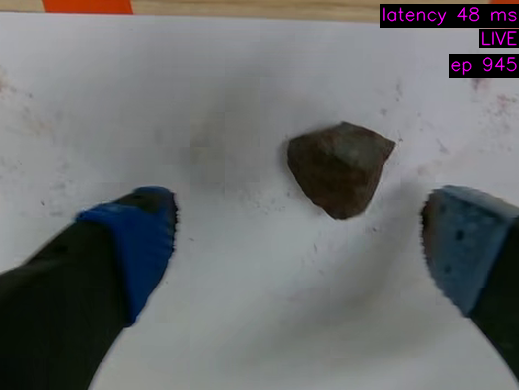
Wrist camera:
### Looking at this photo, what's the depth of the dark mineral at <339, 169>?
about 10.1 cm

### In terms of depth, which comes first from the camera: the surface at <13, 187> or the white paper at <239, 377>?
the surface at <13, 187>

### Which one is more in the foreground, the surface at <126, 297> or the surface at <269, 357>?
the surface at <126, 297>

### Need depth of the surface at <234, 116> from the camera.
about 11.3 cm

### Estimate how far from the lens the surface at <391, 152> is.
about 11.5 cm

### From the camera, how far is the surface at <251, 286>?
about 14.3 cm

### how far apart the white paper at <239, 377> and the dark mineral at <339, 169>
about 10.4 cm

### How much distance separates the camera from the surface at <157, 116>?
about 11.3 cm

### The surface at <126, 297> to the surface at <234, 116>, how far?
about 5.2 cm

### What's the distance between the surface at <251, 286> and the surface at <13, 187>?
about 7.7 cm

